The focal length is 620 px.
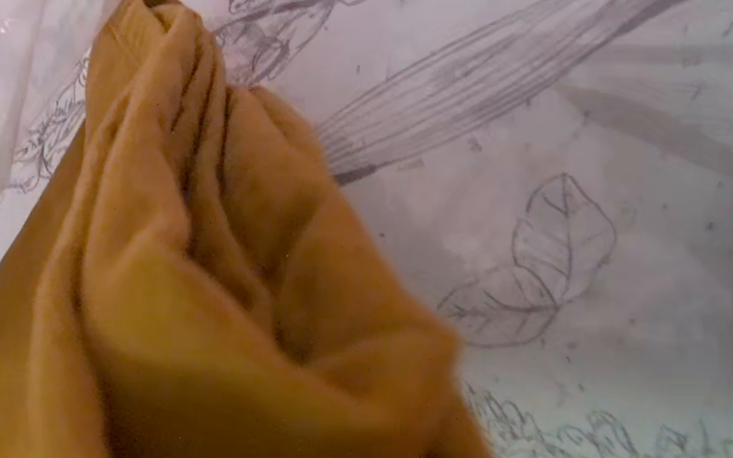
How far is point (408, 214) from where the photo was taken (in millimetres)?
259

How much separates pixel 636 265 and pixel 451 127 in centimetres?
7.5

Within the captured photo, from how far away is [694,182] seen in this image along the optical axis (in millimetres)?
238

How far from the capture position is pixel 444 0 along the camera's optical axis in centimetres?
27.5

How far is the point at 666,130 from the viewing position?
24.4 cm

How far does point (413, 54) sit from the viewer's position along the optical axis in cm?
27.3

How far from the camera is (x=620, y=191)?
0.243 meters

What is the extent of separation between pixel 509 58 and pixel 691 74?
0.053m

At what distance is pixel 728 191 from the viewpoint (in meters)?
0.235

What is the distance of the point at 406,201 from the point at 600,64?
76mm

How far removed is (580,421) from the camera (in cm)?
23.0

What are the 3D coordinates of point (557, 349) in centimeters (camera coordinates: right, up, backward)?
(5.8, -3.7, -23.6)

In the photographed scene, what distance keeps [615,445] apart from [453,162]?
4.00 inches

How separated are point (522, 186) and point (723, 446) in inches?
3.57

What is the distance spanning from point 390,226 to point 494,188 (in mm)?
38

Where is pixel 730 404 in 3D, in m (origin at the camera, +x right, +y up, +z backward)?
(0.098, -0.048, -0.222)

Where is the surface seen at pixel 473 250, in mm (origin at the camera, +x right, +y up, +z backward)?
(34, -7, -250)

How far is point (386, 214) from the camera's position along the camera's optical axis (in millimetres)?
261
